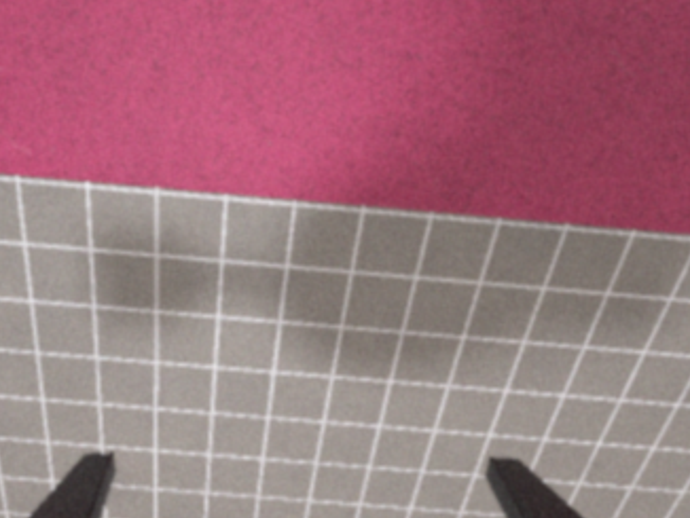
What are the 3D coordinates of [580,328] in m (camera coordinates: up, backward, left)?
(-0.030, -0.253, -0.095)

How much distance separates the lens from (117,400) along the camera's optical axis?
0.241 metres

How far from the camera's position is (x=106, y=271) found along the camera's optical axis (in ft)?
0.703

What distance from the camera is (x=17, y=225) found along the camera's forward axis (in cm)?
20.1

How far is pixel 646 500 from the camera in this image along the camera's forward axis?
303mm

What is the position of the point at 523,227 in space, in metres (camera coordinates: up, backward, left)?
(0.011, -0.230, -0.065)

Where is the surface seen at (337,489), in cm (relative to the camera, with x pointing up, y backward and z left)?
(-11.6, -27.9, 0.5)

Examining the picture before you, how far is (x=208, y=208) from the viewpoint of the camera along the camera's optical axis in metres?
0.209

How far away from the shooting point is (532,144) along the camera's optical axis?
0.713 feet

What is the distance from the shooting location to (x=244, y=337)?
23.5 cm

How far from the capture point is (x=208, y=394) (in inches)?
9.65

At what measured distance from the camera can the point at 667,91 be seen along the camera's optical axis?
216 millimetres
